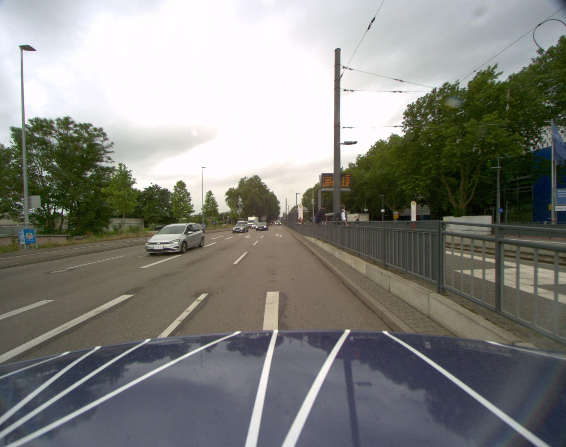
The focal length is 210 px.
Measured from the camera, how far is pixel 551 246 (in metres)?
9.79

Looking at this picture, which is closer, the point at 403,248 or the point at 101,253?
the point at 403,248

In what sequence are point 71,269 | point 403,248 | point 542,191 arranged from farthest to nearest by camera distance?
point 542,191
point 71,269
point 403,248

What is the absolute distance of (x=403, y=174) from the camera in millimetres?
33228

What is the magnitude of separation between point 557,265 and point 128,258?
18.1 meters

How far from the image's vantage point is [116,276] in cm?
682

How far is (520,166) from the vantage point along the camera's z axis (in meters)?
27.9

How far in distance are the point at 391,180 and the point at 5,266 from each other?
1915 inches

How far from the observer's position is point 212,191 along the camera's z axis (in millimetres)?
46633

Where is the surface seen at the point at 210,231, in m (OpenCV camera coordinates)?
(-12.82, 1.37, 37.18)

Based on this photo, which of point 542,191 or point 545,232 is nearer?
point 545,232

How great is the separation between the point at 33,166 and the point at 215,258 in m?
32.7

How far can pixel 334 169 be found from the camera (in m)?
9.29

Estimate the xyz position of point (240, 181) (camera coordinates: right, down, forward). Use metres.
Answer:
(-14.98, -14.66, 74.19)

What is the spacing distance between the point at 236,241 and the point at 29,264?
11.3 m

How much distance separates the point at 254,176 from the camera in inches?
3093

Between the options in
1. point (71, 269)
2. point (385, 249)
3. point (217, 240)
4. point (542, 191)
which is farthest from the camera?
point (542, 191)

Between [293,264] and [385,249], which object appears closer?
[385,249]

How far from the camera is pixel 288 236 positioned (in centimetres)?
2066

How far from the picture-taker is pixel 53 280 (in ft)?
21.2

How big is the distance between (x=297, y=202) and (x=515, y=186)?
207 feet

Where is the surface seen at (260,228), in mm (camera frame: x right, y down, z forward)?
(-3823, 881, 34597)

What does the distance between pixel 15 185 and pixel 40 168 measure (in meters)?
4.57
